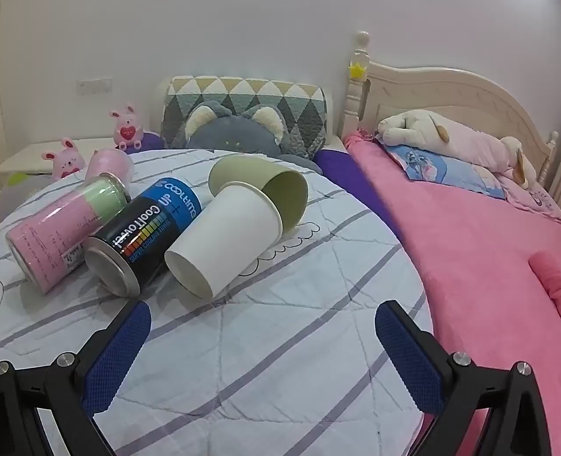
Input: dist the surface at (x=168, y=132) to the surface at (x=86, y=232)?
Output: 0.900m.
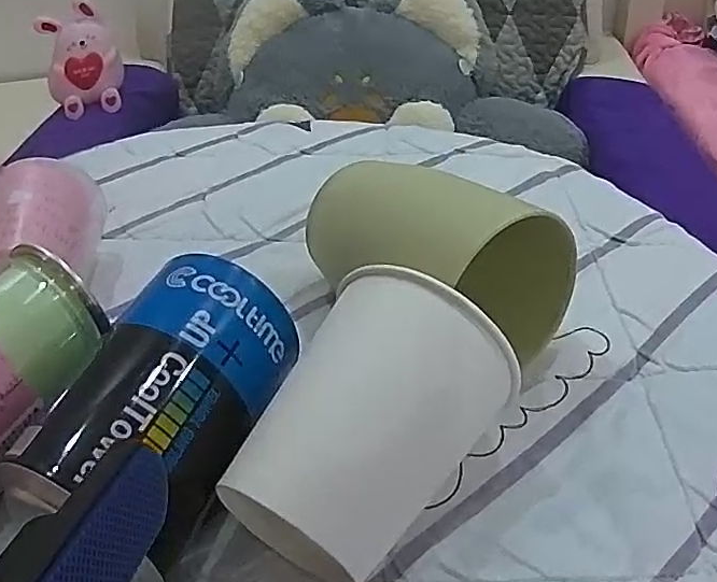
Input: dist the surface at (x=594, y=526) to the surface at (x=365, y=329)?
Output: 0.104m.
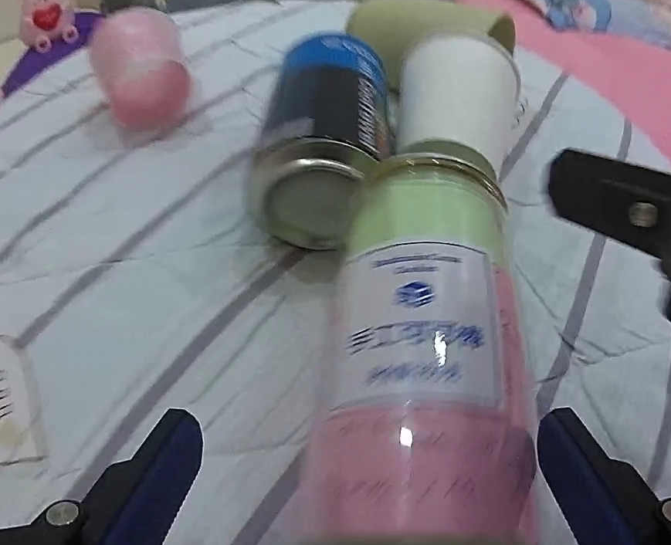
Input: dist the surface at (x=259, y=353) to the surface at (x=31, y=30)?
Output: 0.851m.
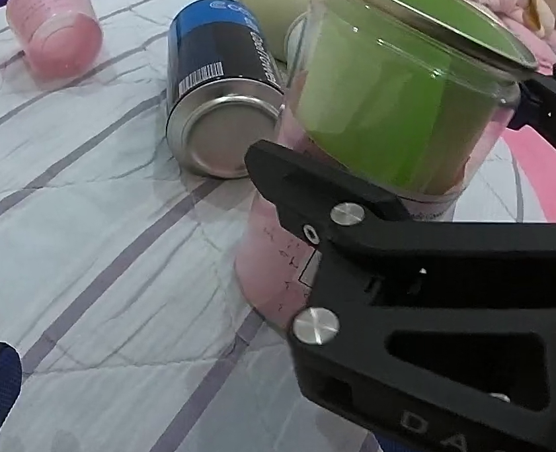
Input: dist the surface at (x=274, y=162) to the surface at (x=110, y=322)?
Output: 0.092m.
